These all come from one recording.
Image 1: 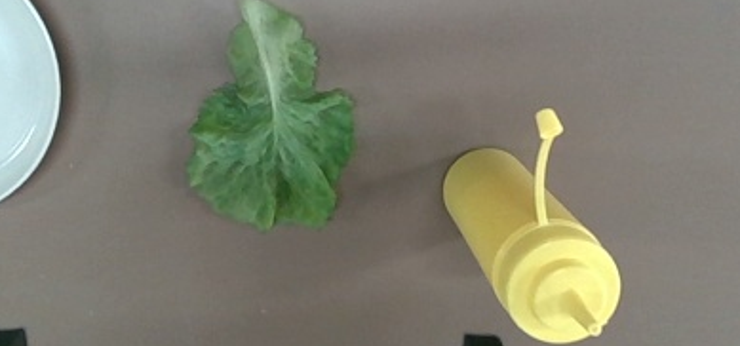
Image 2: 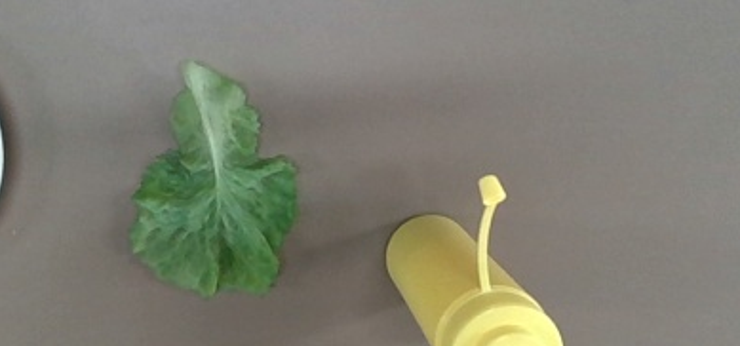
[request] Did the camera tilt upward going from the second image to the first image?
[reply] No.
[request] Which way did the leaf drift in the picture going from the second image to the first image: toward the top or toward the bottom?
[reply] Toward the top.
